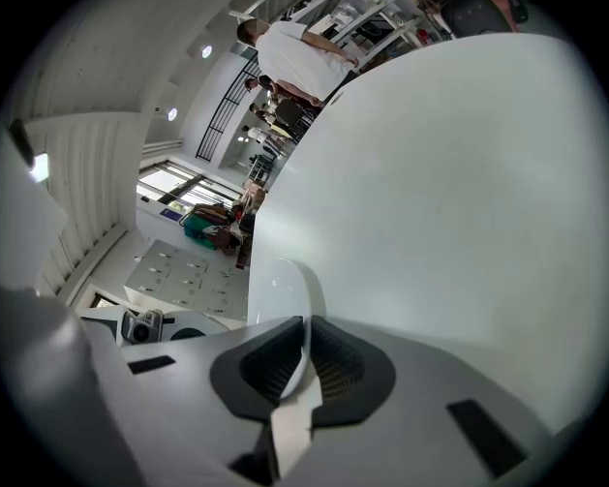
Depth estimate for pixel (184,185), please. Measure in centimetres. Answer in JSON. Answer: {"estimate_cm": 419.3}
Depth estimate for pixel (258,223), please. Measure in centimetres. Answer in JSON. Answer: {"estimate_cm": 51.5}
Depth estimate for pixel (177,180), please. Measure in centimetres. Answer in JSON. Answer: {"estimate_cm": 431.4}
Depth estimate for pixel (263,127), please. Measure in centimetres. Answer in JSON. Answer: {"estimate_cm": 618.5}
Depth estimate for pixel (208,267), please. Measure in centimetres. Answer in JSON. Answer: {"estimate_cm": 208.0}
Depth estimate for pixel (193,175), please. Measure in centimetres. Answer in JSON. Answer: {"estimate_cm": 513.8}
